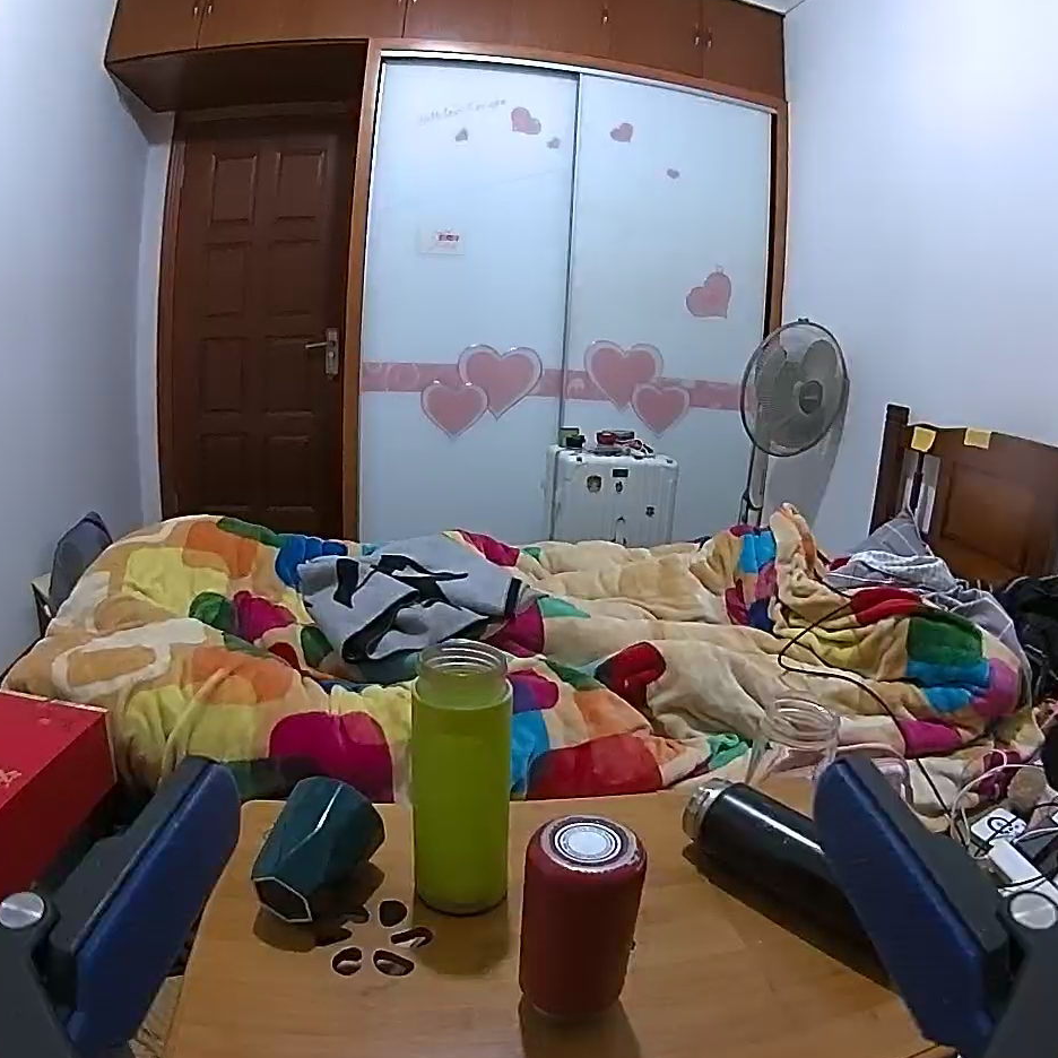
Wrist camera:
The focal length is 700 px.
Prompt: Jaw opening for the green bottle seen at (461, 684)? (in centimetres)
Response: 6 cm

Prompt: The colourful quilt seen at (643, 658) is how far from the camera? (in centimetres)
Response: 93 cm

Prompt: Please report the distance between the lens and the red bottle seen at (587, 868). (in centimetres)
Response: 31 cm

Prompt: Give an estimate of the distance between the red bottle seen at (587, 868) and the green bottle seen at (461, 684). (in centimetres)
Response: 13 cm

